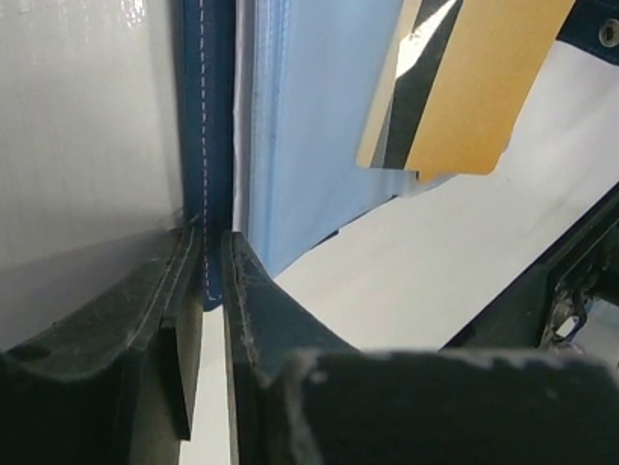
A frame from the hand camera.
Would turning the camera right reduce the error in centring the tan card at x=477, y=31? Yes
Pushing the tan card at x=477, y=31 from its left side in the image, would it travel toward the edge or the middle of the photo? The edge
